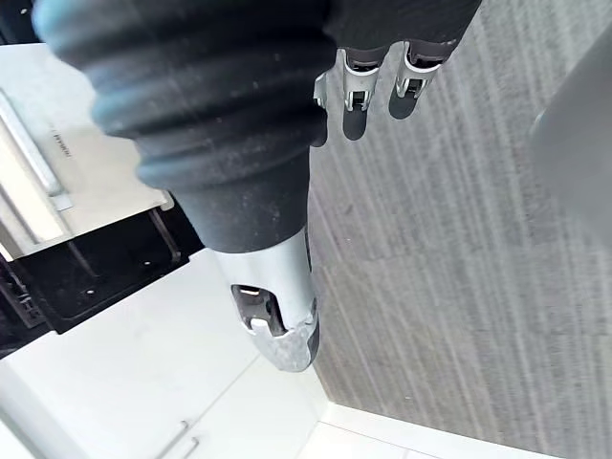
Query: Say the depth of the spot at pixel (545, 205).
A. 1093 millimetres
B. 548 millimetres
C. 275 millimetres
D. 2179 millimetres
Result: B
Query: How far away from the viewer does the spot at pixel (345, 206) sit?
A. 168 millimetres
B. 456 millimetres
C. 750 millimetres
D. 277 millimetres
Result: C
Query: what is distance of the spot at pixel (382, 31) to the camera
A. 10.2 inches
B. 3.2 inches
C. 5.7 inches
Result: B
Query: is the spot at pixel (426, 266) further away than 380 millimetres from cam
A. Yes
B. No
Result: A
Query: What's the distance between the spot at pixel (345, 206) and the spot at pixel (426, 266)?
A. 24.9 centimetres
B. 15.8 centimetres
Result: A
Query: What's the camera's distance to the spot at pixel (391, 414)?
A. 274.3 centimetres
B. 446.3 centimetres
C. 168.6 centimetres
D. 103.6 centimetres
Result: D
